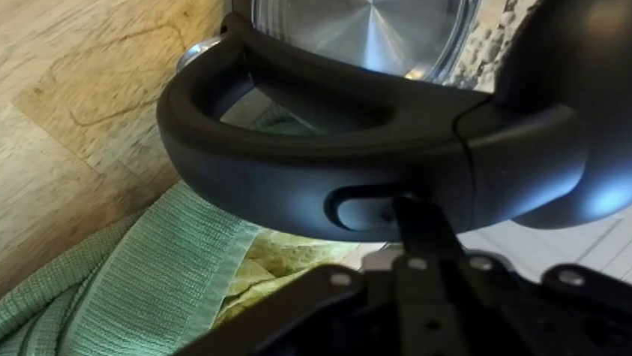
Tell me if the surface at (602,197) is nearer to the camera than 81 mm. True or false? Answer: False
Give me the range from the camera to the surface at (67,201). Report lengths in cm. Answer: 33.0 cm
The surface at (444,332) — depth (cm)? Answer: 9.5 cm
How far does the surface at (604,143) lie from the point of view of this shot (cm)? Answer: 18.0 cm
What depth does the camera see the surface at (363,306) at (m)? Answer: 0.120 m
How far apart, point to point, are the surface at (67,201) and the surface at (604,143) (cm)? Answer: 28.7 cm
